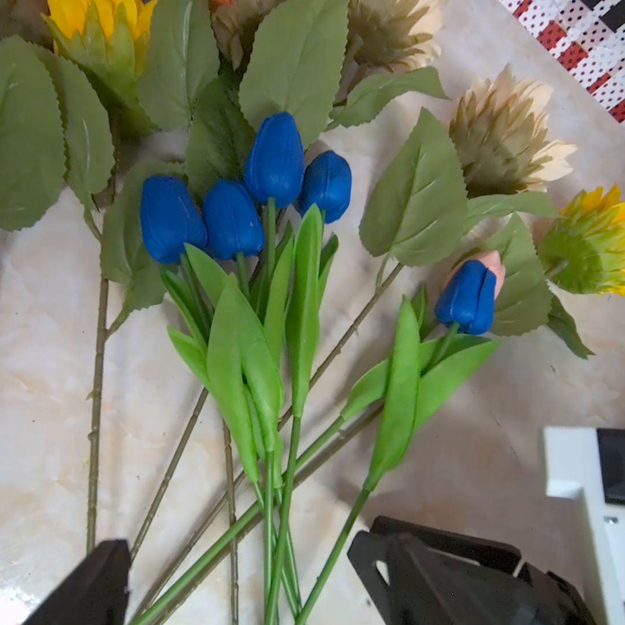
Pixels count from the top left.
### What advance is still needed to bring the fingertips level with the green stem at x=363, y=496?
0.107 m

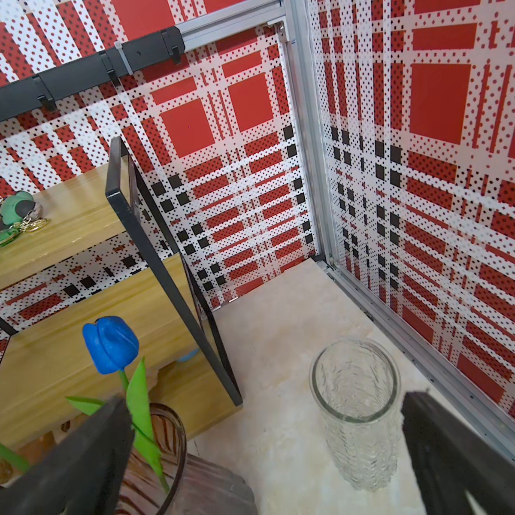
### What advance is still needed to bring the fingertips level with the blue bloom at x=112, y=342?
0.106 m

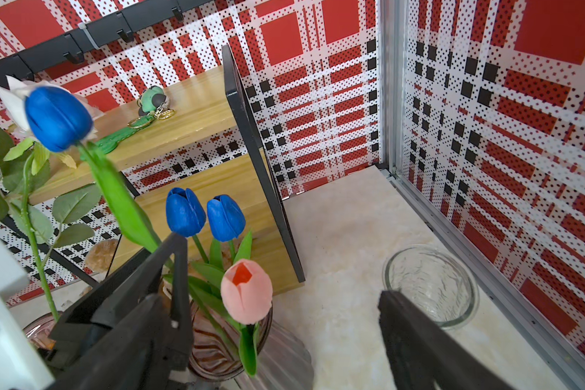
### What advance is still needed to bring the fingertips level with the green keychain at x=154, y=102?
0.261 m

